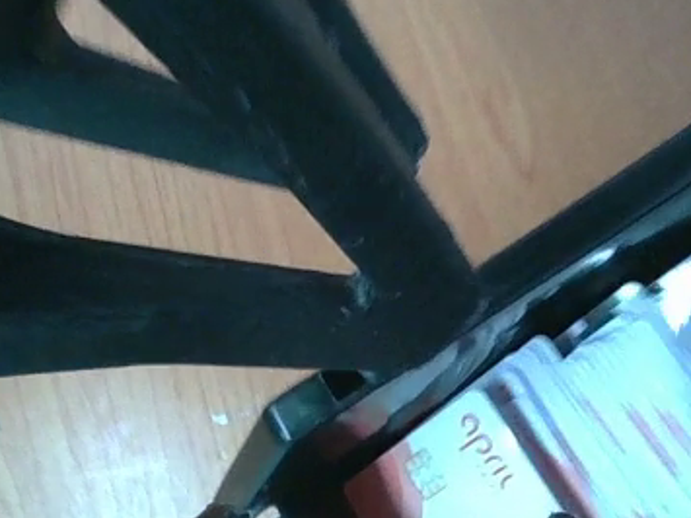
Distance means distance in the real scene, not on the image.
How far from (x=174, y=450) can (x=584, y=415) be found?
4.93 inches

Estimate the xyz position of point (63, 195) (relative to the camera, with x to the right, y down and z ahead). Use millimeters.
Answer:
(-96, -21, 267)

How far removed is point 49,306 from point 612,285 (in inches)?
5.40

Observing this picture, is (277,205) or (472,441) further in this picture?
(277,205)

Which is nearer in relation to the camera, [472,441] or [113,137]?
[113,137]

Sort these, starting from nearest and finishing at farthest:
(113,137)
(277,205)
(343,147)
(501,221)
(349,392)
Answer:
(343,147)
(113,137)
(349,392)
(501,221)
(277,205)

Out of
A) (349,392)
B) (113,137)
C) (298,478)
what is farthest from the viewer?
(298,478)

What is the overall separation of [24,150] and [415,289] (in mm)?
228

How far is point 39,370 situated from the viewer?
79mm

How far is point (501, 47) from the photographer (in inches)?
9.23

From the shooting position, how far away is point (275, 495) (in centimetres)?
17.3

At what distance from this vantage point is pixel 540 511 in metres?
0.17

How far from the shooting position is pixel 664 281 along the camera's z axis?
179mm

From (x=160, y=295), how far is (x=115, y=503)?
179 millimetres

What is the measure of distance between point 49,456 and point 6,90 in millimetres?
165

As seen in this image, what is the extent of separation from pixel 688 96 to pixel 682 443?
0.10 metres

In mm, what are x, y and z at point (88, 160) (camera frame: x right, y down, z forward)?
(-88, -33, 267)

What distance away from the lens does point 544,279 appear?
0.454 feet

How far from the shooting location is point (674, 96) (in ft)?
0.71

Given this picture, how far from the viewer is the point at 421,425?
19.2cm

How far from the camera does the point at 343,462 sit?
184mm

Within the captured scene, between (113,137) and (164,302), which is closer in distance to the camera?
(164,302)

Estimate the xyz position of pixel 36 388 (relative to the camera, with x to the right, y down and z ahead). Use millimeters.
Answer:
(-101, 43, 253)
